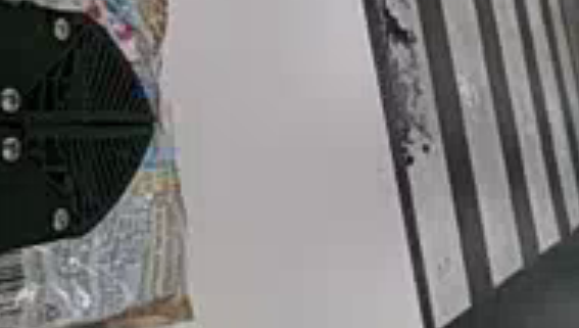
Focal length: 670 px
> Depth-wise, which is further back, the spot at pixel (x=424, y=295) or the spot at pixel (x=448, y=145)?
spot at pixel (x=448, y=145)
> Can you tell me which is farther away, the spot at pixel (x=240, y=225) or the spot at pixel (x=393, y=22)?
spot at pixel (x=393, y=22)
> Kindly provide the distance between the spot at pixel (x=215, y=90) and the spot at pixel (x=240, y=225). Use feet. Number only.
0.3
